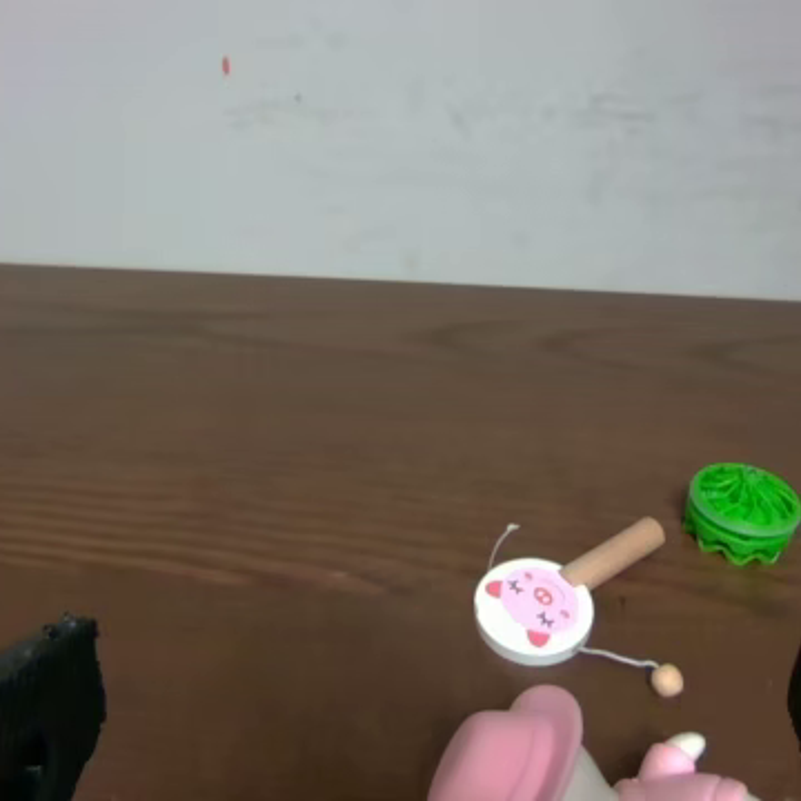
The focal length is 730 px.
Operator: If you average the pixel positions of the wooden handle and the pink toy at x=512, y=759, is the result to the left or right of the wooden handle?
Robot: left
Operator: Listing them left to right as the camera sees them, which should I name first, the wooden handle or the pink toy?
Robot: the pink toy
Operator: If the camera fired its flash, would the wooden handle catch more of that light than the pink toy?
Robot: no
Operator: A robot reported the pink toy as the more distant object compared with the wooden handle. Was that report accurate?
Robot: no
